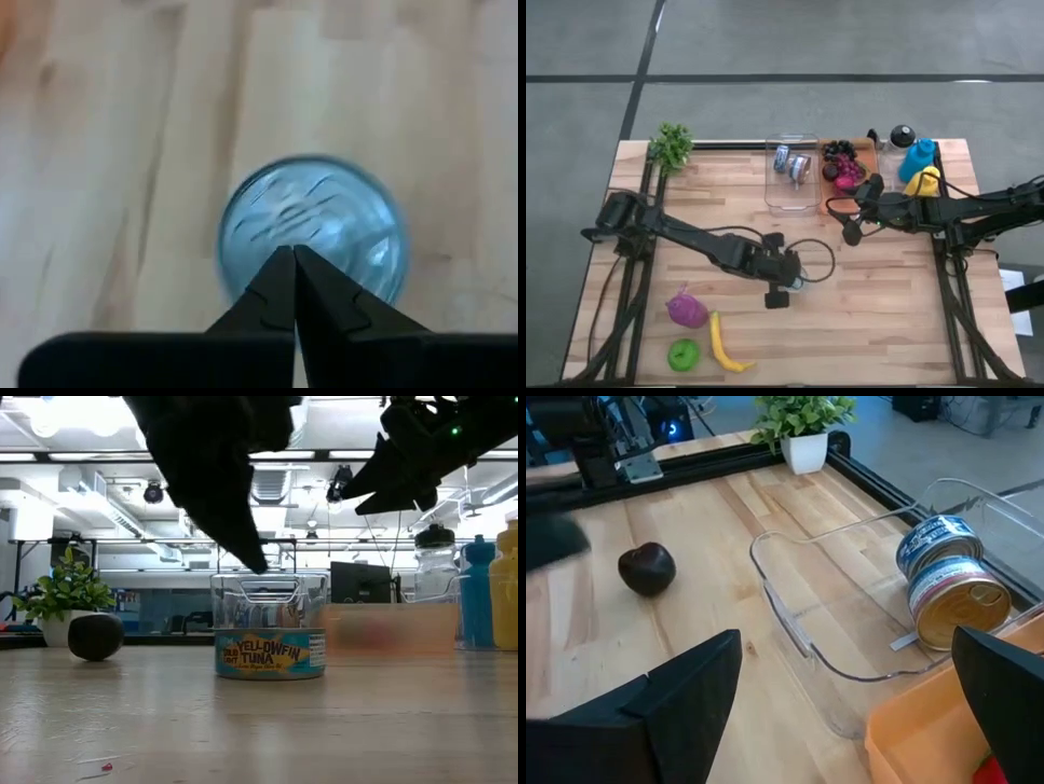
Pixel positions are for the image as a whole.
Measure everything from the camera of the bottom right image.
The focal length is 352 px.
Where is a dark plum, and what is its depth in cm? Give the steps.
Position in the image: (646, 570)
Edge pixels: (637, 548), (660, 594)
Span in the image = √((660 - 637)² + (594 - 548)²) = 51 px
Real span ≈ 5.3 cm
Distance from the camera = focal length × real span / span in the image = 352 × 5.3 / 51 = 36.6 cm
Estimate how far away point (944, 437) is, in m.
3.018
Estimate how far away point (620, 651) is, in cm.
33.8
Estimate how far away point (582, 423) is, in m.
0.453
